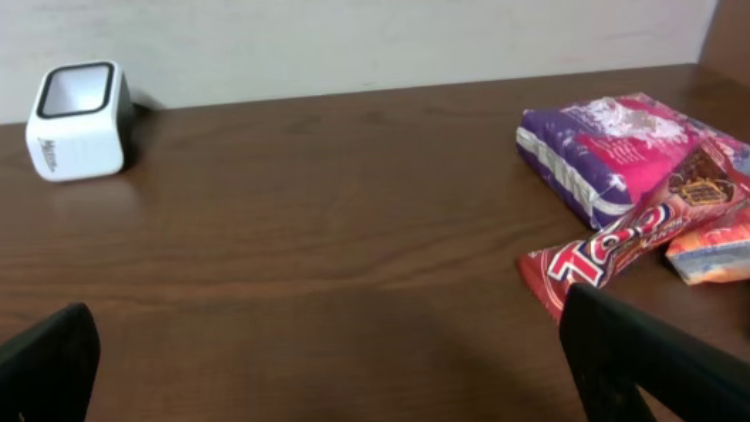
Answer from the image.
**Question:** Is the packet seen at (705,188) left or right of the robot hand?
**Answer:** right

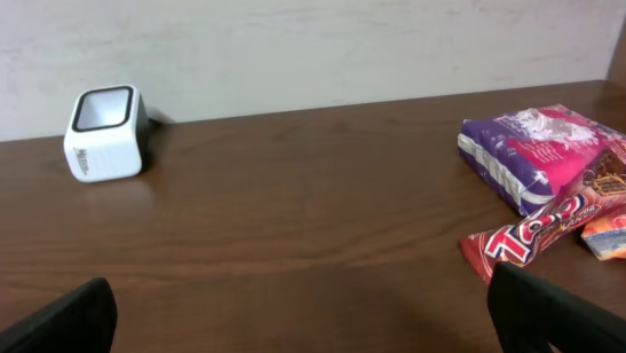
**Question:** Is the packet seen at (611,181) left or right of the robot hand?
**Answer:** right

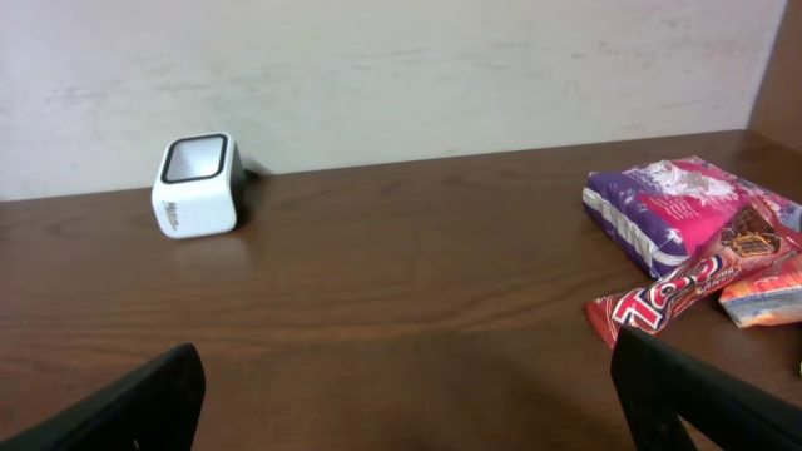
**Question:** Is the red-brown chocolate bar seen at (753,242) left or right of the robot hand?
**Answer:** right

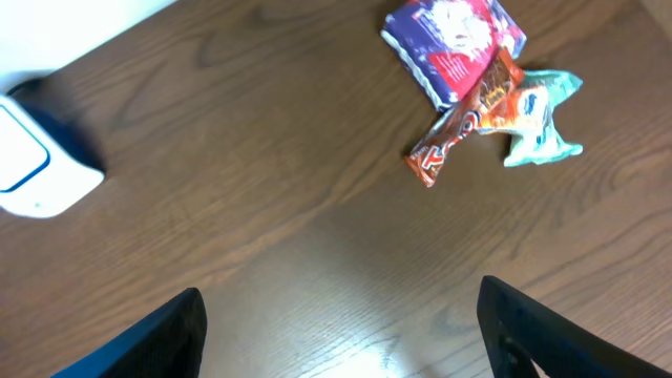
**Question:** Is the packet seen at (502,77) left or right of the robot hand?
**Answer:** right

